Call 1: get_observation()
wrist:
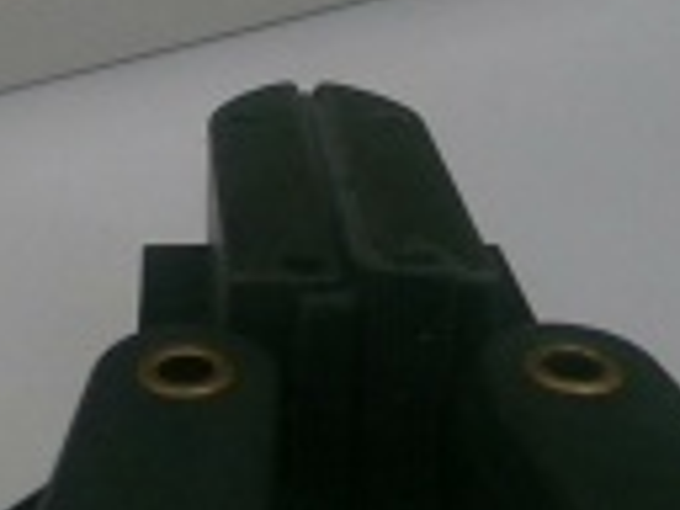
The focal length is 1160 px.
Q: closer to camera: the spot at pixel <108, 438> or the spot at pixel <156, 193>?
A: the spot at pixel <108, 438>
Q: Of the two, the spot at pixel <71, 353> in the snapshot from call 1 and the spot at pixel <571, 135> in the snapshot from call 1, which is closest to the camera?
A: the spot at pixel <71, 353> in the snapshot from call 1
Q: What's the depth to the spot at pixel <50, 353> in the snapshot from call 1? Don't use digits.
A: two hundred twenty-one millimetres
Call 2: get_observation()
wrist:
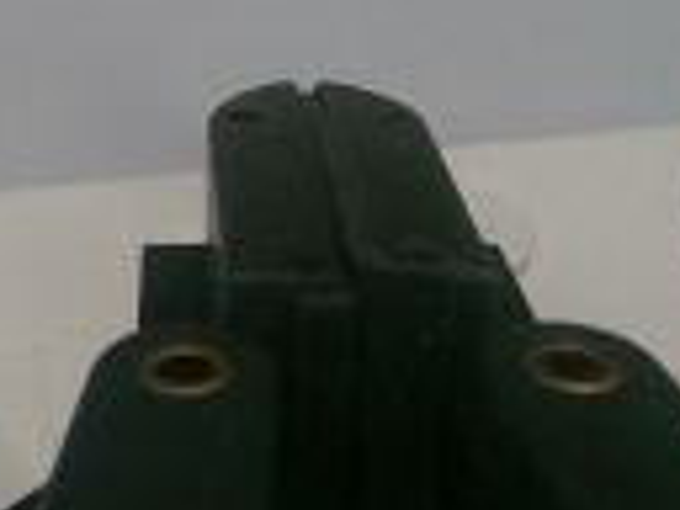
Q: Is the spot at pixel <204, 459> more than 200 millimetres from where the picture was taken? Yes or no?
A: no
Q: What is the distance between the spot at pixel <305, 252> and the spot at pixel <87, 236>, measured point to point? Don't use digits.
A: one hundred two millimetres
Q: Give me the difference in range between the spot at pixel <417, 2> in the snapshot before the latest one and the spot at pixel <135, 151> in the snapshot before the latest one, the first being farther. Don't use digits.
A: forty-two millimetres
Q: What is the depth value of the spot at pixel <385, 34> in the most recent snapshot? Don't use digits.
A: two hundred forty-three millimetres
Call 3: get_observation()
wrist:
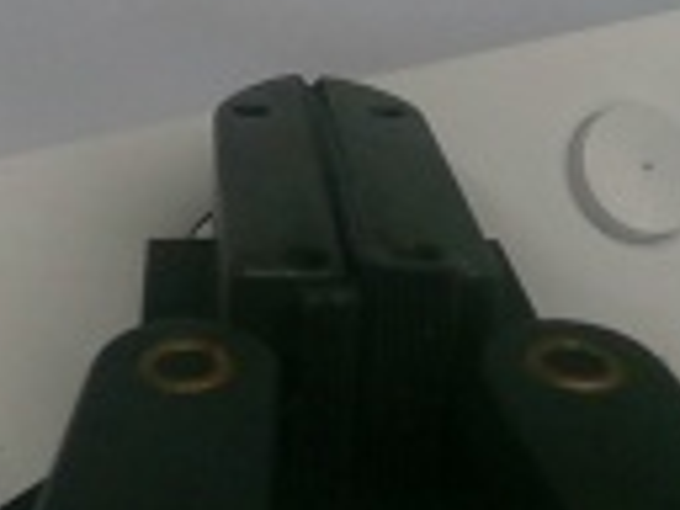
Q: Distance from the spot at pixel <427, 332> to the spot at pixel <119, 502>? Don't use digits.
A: twenty-four millimetres
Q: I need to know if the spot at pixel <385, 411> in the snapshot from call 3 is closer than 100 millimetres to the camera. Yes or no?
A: yes
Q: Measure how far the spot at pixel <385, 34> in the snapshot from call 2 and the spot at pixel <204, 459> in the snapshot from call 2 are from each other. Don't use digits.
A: one hundred eighty-eight millimetres
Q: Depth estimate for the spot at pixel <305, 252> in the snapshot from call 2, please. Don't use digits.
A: seventy-eight millimetres
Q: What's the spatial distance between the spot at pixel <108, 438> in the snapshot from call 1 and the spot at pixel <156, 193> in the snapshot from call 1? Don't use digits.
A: one hundred eighty-six millimetres
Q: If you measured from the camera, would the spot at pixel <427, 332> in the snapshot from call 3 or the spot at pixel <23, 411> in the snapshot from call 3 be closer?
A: the spot at pixel <427, 332> in the snapshot from call 3
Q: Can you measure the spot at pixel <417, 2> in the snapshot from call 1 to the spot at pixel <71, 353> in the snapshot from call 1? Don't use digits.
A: one hundred thirty-two millimetres
